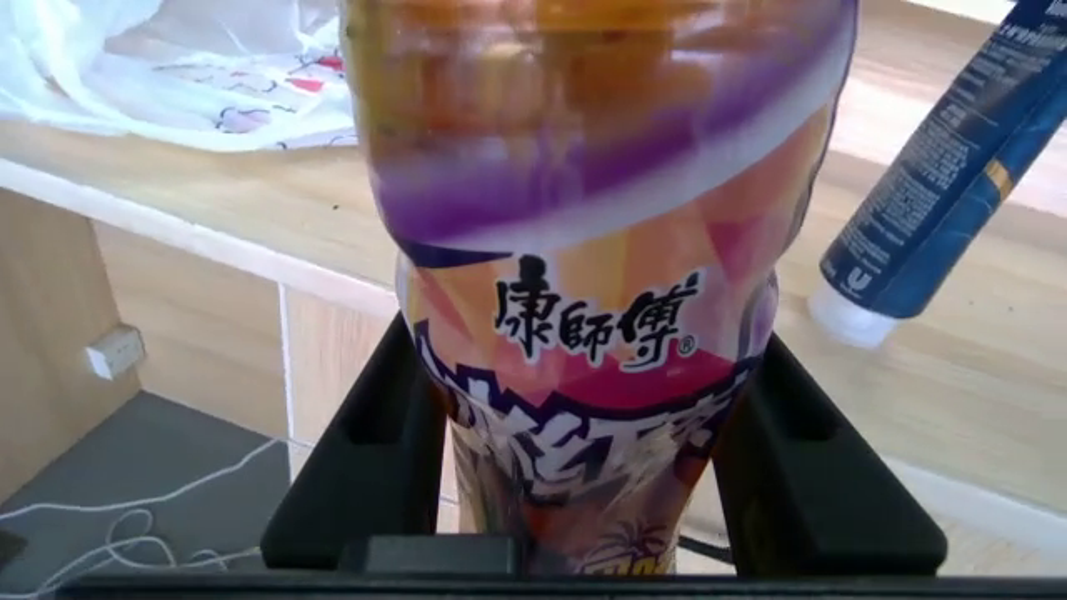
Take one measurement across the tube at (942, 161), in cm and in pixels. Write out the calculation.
Physical size ≈ 5.5 cm
Opposite edges: (911, 138), (999, 204)
Apparent size = √((999 − 911)² + (204 − 138)²) = 110 px
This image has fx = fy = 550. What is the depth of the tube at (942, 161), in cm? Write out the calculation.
Depth = focal length × physical size / apparent size = 550 × 5.5 / 110 = 27.5 cm
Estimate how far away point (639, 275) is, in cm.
6.6
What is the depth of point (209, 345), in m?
1.124
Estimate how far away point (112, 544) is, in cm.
101.3
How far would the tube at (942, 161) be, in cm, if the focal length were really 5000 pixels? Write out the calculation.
Depth = focal length × physical size / apparent size = 5000 × 5.5 / 110 = 250.0 cm
